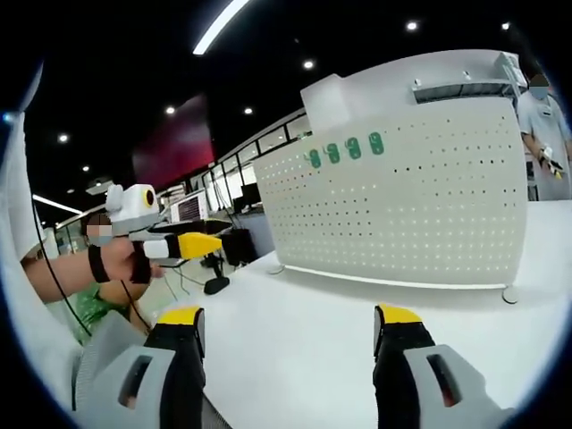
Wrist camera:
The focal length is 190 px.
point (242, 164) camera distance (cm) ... 519
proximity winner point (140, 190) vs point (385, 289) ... point (140, 190)
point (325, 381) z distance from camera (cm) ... 20
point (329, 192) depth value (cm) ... 43
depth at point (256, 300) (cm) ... 47
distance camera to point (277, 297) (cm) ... 47
